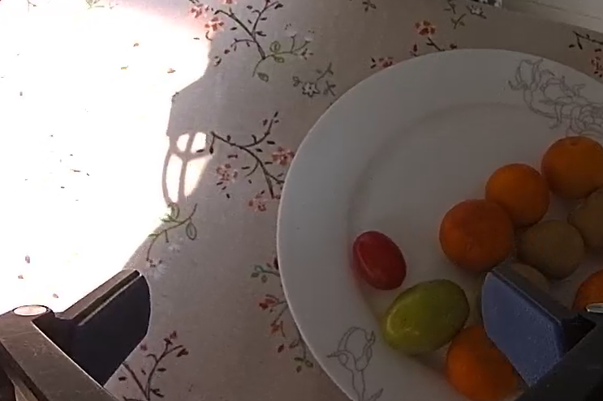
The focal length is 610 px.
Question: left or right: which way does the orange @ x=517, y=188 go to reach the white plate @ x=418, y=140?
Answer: Left

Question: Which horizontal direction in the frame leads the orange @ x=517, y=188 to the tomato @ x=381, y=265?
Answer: Left

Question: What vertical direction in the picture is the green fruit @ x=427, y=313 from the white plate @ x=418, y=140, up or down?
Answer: Down

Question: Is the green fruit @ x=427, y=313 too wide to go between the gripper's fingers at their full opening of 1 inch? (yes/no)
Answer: Yes

